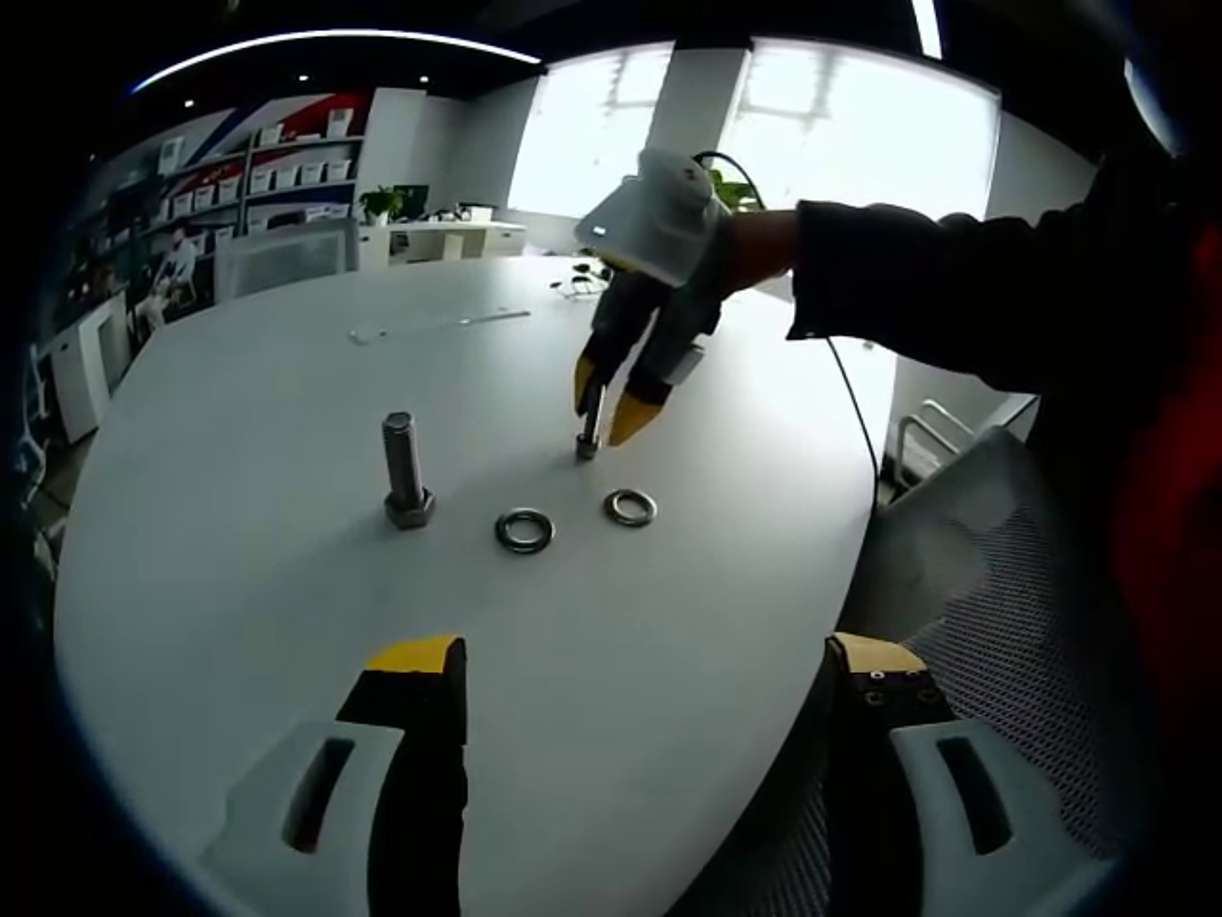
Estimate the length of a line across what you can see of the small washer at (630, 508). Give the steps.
Physical size ≈ 3.7 cm
Edges: (604, 508), (655, 508)
Size in pixels = 655 − 604 = 51 px
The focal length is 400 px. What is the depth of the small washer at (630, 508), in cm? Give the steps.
Distance = focal length × physical size ÷ size in pixels = 400 × 3.7 ÷ 51 = 29.0 cm
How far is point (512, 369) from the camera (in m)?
0.43
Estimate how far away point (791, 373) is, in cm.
69.4
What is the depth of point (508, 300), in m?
0.68
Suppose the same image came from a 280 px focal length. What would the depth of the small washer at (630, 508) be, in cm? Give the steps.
Distance = focal length × physical size ÷ size in pixels = 280 × 3.7 ÷ 51 = 20.3 cm
